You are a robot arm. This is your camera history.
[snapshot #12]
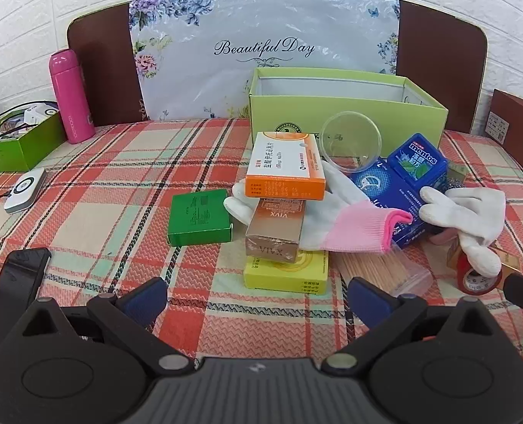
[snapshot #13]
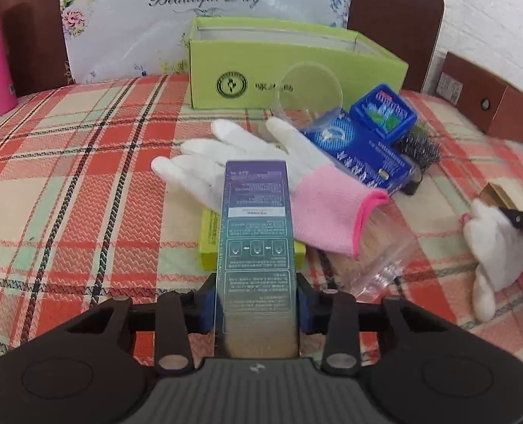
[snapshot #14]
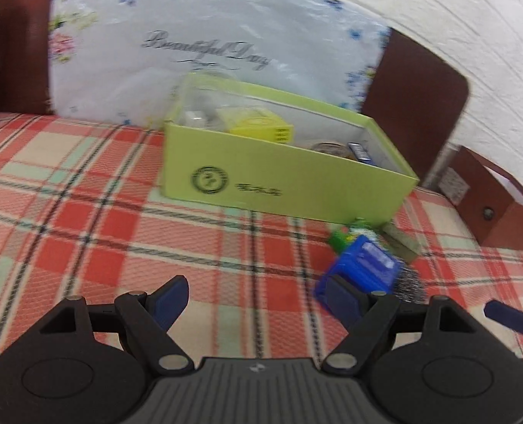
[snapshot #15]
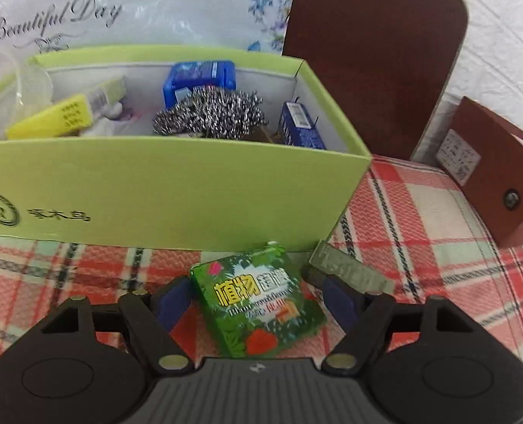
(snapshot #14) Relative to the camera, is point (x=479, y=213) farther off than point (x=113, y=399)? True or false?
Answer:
True
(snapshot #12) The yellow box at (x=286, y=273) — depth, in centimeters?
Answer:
Approximately 22cm.
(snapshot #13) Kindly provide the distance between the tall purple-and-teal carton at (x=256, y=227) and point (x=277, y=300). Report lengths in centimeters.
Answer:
approx 4cm
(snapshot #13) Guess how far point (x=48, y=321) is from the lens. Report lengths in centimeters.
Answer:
It's roughly 13cm from the lens.
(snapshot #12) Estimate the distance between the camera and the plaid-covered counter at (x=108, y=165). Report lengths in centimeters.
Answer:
Depth: 38cm.
